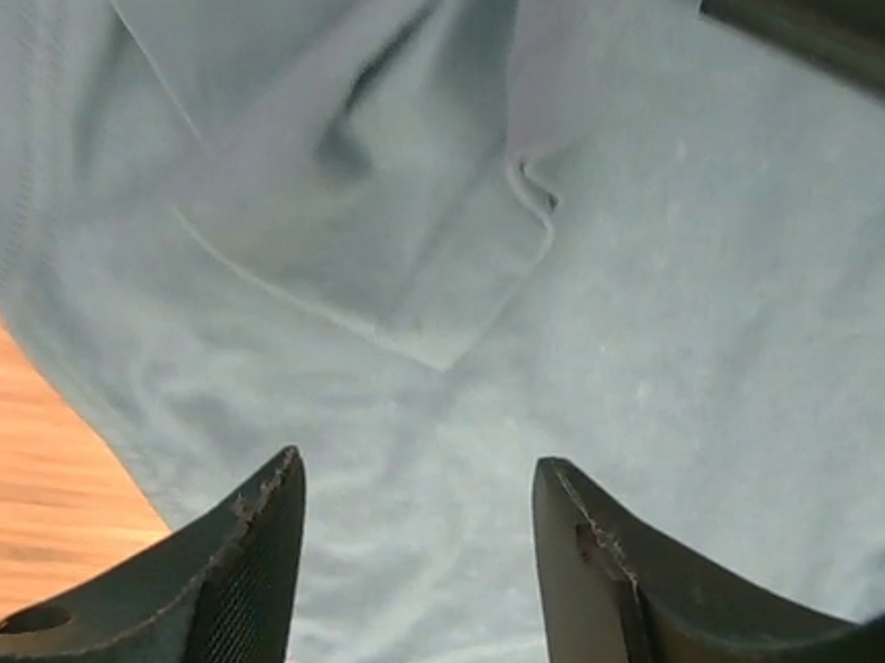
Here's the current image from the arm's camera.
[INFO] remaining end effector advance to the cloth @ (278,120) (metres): 0.086
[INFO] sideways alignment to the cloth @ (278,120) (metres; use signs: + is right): -0.035
